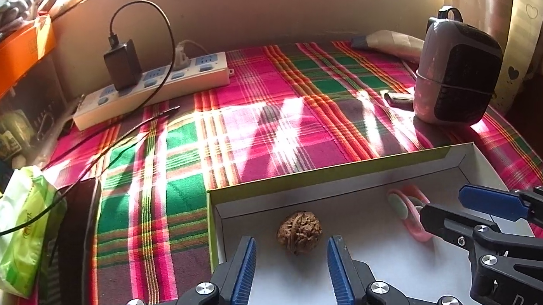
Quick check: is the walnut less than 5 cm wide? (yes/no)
Yes
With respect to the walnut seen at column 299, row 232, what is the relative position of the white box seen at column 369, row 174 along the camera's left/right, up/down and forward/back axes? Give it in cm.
Right by 5.5 cm; up by 3.6 cm; forward by 3.3 cm
